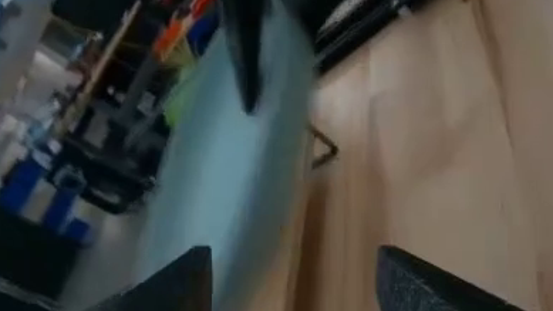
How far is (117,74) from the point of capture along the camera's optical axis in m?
3.93

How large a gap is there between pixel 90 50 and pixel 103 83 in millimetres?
564

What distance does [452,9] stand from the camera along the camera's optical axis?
52.4cm

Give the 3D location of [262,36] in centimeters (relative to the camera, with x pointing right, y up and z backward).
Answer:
(-0.7, 5.6, -22.1)

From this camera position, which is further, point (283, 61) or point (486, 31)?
point (486, 31)

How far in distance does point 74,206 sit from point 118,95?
5.289 ft

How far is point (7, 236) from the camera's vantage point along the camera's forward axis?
14.292ft

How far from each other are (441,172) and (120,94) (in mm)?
3835

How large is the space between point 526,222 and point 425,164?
0.385 feet

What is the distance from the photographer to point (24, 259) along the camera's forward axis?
4.33 metres

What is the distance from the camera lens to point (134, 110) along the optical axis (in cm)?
386.4

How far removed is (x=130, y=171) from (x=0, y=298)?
1.70 meters

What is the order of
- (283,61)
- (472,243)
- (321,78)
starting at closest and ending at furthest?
(283,61)
(472,243)
(321,78)

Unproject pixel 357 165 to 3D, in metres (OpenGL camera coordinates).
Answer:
(0.085, -0.011, -0.492)

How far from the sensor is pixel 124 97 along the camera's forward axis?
152.79 inches

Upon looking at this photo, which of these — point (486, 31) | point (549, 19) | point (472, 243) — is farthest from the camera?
point (486, 31)

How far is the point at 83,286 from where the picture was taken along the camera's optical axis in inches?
164.64

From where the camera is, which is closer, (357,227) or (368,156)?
(357,227)

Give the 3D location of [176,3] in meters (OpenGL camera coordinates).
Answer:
(-0.739, 1.117, -3.468)

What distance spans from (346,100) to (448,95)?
6.60 inches

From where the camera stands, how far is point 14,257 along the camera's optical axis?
428.8cm

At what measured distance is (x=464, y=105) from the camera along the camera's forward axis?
41.9 cm

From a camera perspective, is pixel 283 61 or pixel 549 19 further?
pixel 549 19
